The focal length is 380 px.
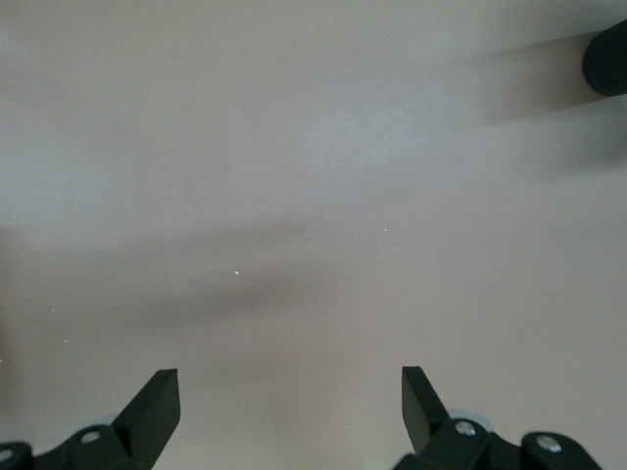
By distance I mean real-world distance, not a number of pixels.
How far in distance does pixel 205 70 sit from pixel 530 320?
64.2 cm

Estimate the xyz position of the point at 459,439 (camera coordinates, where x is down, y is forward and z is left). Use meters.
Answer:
(0.054, 0.101, -0.039)

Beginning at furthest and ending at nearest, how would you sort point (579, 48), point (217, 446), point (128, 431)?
1. point (217, 446)
2. point (579, 48)
3. point (128, 431)

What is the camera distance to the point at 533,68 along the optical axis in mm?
549

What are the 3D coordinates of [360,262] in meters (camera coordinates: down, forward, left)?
(0.042, 0.601, -0.070)

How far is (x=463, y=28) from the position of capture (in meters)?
0.54

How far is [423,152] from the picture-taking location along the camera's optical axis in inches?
22.49

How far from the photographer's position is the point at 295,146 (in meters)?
0.57

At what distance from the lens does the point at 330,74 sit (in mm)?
555

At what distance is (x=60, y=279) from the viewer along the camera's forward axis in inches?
24.08

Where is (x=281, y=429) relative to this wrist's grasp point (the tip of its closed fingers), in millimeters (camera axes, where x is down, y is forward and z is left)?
(273, 487, 48)

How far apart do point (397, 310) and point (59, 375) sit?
1.905 ft

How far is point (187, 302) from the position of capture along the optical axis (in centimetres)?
61.5

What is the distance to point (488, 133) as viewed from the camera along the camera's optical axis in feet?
1.85

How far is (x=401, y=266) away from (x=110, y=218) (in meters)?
0.47

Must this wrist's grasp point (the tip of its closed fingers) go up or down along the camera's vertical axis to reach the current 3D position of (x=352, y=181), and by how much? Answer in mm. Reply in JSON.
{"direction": "up", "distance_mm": 144}

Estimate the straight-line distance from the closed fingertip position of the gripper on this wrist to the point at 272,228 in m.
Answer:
0.44

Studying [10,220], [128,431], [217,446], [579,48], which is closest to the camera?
[128,431]

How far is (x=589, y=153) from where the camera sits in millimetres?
567

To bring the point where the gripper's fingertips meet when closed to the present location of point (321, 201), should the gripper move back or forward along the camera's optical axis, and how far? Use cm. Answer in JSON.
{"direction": "forward", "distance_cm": 42.2}

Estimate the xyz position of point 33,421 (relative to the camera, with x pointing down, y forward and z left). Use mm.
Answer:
(322, 653, 490)

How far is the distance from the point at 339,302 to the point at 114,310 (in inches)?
14.57

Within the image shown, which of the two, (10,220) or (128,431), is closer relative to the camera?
(128,431)

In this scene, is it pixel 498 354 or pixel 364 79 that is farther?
pixel 498 354

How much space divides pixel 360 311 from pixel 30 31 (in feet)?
2.12

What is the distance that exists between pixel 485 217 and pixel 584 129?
0.632 feet

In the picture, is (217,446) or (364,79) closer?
(364,79)
